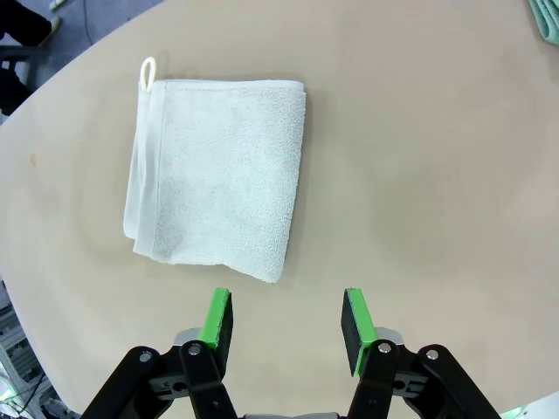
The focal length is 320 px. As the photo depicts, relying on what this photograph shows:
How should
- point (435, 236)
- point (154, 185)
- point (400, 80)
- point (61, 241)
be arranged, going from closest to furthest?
point (400, 80)
point (435, 236)
point (154, 185)
point (61, 241)

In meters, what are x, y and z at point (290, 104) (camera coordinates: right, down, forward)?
(0.008, -0.098, 0.270)

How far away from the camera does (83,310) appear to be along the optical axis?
16.26 inches

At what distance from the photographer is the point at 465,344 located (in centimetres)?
28.5

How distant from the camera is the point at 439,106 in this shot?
0.25 m

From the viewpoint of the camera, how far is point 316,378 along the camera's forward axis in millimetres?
336

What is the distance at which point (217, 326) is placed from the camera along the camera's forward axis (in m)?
0.12

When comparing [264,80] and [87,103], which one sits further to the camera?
[87,103]

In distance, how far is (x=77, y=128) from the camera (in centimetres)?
34.4

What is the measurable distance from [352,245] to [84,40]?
1782 millimetres

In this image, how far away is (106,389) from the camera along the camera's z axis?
79 mm

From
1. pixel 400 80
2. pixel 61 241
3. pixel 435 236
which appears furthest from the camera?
pixel 61 241

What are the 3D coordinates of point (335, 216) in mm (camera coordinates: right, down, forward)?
(51, 2, 291)

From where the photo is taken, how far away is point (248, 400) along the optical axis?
36.9 cm

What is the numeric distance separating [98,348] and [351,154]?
47.6cm

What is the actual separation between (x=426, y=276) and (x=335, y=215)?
108mm

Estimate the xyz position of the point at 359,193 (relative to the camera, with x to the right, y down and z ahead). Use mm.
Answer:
(71, -19, 281)

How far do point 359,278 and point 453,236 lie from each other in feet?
0.33

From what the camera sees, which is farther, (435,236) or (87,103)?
(87,103)

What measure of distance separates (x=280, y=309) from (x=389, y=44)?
11.11 inches

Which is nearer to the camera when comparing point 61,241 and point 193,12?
point 193,12

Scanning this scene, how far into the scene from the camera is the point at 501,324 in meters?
0.27

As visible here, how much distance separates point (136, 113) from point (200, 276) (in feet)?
0.64
